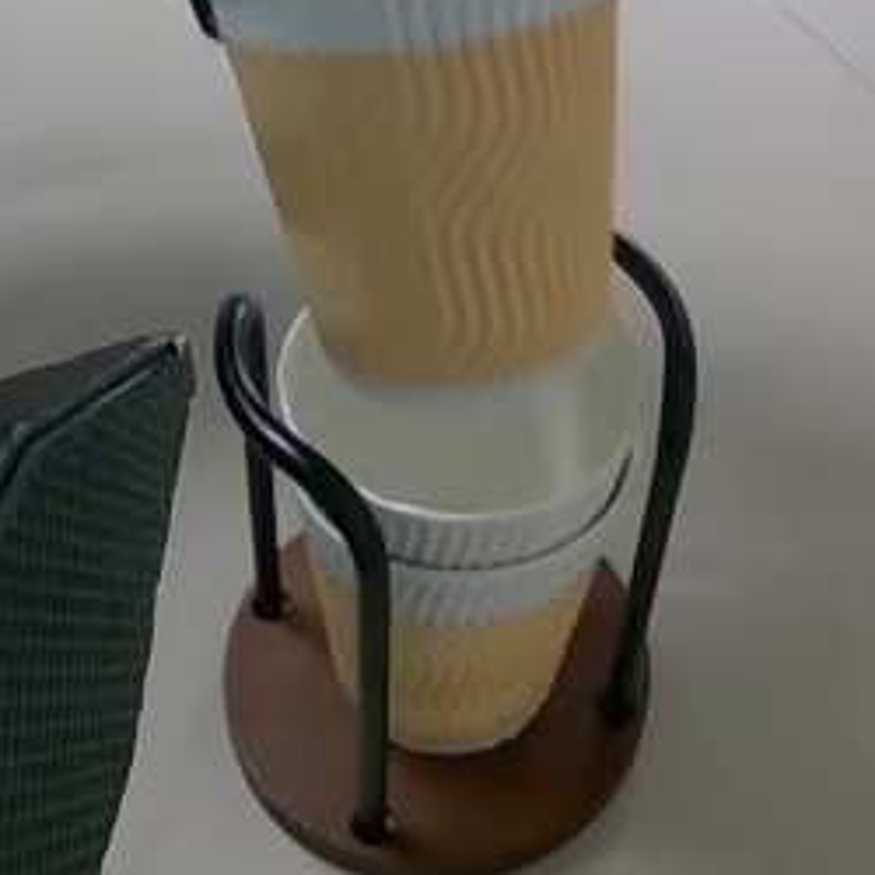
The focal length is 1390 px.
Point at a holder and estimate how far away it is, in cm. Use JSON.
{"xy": [474, 813], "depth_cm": 30.5}
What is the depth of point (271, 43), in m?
0.20
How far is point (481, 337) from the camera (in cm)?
23.1
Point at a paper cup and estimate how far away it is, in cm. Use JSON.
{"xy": [421, 40], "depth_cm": 19.4}
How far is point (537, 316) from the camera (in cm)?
23.3
